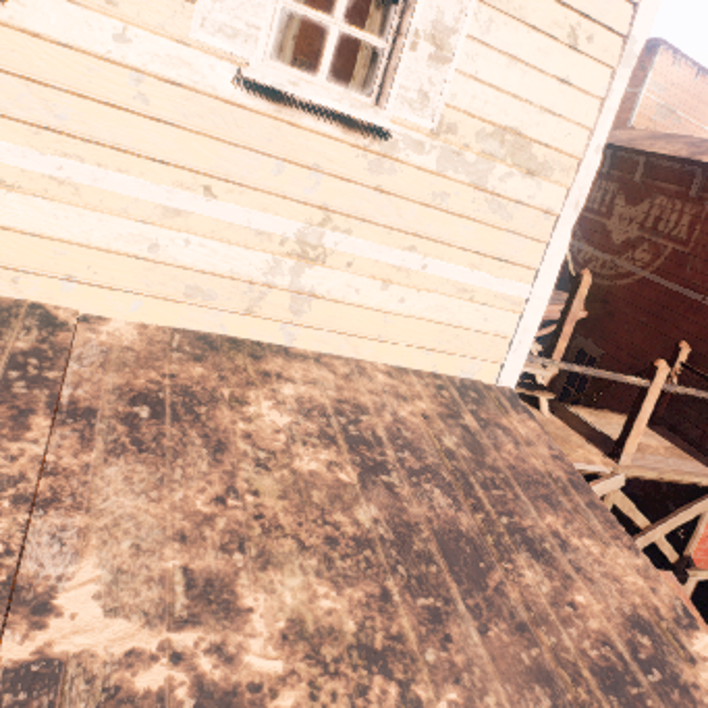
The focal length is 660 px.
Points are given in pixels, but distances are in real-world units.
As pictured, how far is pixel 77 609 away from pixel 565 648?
74.5 inches

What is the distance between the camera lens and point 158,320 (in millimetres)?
4317

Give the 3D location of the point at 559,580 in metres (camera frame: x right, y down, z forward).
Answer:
(1.03, 1.12, 3.17)

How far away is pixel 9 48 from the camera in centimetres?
364

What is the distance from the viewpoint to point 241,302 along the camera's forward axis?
4399 mm

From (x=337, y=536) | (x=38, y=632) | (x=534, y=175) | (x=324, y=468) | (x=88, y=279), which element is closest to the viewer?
(x=38, y=632)

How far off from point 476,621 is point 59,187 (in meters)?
3.11

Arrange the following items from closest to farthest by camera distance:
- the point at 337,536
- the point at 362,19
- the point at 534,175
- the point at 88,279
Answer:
the point at 337,536, the point at 88,279, the point at 534,175, the point at 362,19

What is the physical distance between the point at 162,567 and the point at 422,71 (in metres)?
3.11

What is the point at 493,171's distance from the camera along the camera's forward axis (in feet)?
14.7

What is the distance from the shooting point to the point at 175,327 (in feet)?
14.3

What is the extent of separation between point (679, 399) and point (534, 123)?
760 centimetres

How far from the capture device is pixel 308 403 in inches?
157

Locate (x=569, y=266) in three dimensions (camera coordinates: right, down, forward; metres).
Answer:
(2.63, -1.06, 7.70)

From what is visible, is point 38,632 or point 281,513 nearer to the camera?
point 38,632

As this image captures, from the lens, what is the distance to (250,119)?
13.1 feet

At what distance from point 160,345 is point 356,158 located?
1.62 meters

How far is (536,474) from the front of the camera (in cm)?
404

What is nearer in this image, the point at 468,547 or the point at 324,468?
the point at 468,547

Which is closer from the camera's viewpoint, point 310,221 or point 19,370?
point 19,370

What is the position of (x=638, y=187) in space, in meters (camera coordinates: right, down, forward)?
(5.55, -3.25, 12.13)

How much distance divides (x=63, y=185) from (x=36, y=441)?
1551mm

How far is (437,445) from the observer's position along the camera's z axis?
400cm
